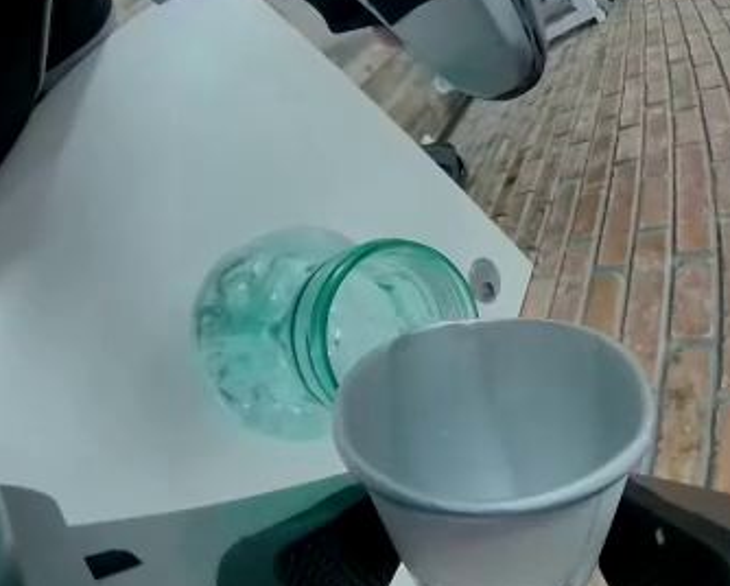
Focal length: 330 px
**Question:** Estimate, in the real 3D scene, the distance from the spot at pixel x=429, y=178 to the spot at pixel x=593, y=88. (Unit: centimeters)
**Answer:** 66.4 centimeters

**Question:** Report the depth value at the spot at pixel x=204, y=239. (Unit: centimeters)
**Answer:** 29.6 centimeters

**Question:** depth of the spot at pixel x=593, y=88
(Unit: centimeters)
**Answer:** 64.3 centimeters

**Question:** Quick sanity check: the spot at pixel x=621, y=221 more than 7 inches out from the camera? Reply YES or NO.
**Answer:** YES

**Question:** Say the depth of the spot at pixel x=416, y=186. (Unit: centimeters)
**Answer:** 39.6 centimeters

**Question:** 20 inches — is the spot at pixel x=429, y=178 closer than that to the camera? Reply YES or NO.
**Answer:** YES

